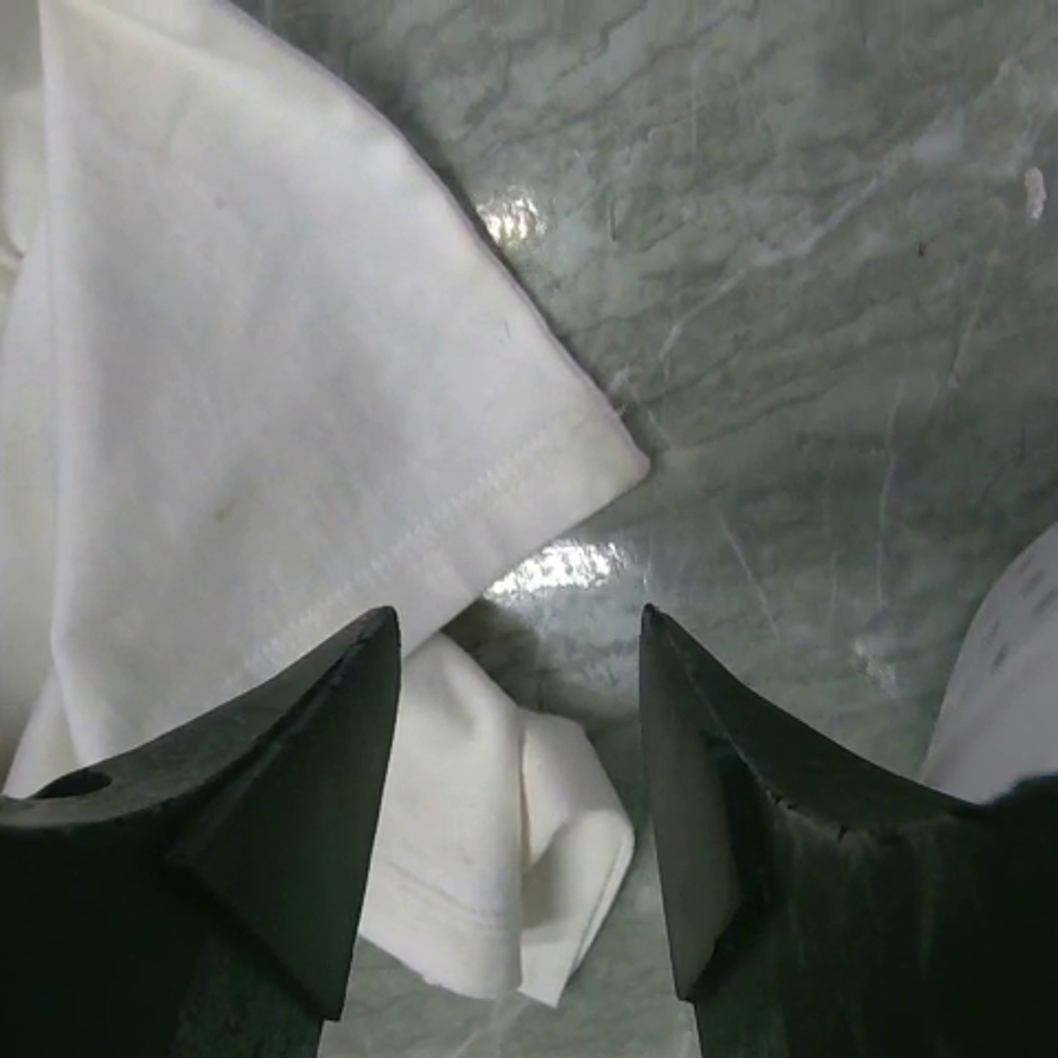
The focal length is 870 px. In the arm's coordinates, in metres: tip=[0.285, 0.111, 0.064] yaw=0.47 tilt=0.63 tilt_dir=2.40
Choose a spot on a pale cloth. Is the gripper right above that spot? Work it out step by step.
Pale cloth: at (243, 402)
Spot straight below the gripper: (584, 538)
Offset right in the image ~ -0.068 m
Offset up in the image ~ 0.032 m
Image right, in the arm's axes = (cos(yaw), sin(yaw)) = (cos(0.47), sin(0.47)) = (0.892, 0.453)
Image up, in the arm's axes = (-sin(yaw), cos(yaw)) = (-0.453, 0.892)
Move = offset right * image right + offset up * image up = -0.068 * (0.892, 0.453) + 0.032 * (-0.453, 0.892) = (-0.075, -0.002) m
New position = tip + move = (0.285, 0.111) + (-0.075, -0.002) = (0.210, 0.109) m
Distance to move = sqrt((-0.075)**2 + (-0.002)**2) = 0.075 m
Lined up (within 0.02 m)? 0.075 >= 0.02, so no
